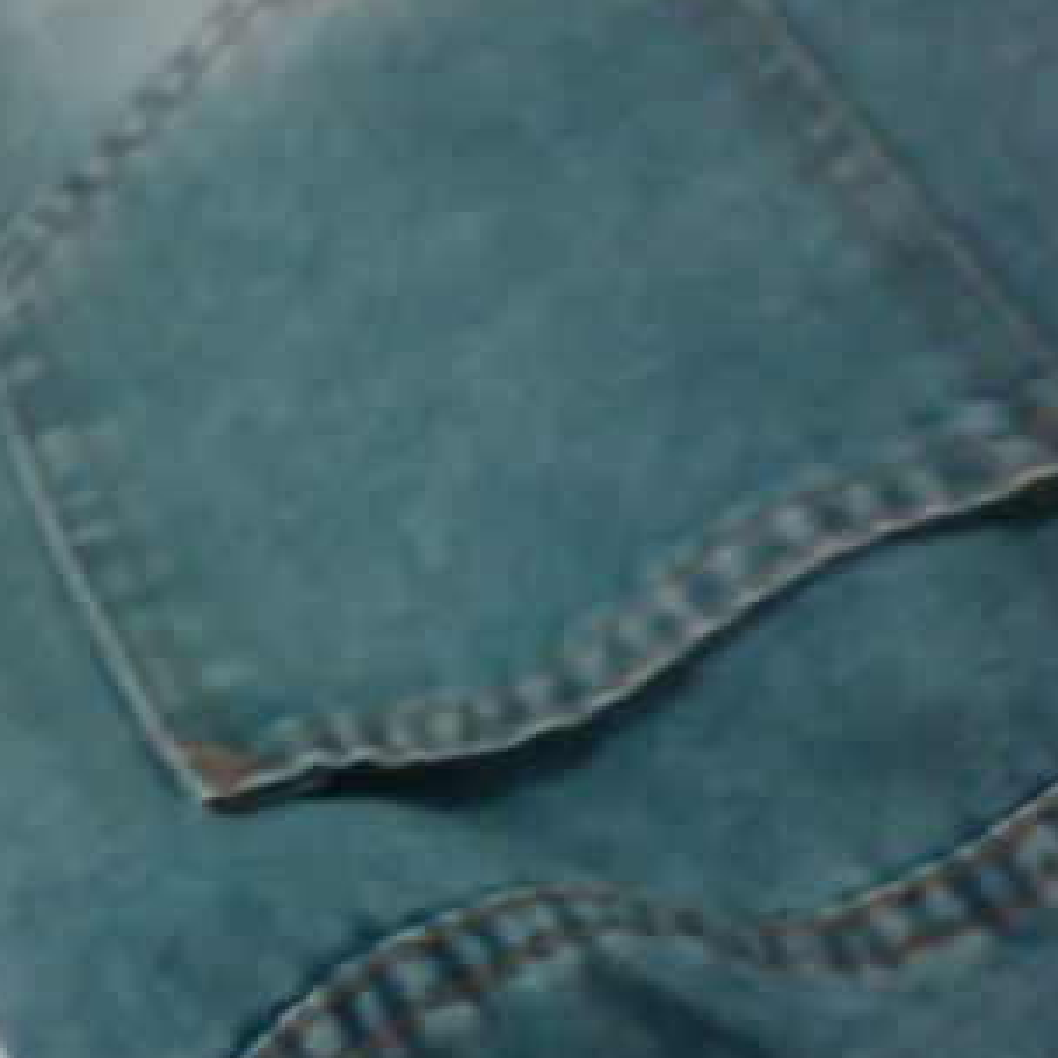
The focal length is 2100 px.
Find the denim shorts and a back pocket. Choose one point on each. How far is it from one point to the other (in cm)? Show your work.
Denim shorts: at (555, 450), depth ≈ 26.1 cm
Back pocket: at (485, 321), depth ≈ 27.5 cm
Gap across the image ≈ 2.0 cm
Depth gap = 27.5 - 26.1 = 1.4 cm
Total distance = √(gap across the image² + depth gap²) = √(2.0² + 1.4²) = 2.4 cm
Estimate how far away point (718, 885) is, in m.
0.23
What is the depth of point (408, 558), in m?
0.26
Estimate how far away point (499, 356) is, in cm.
27.2
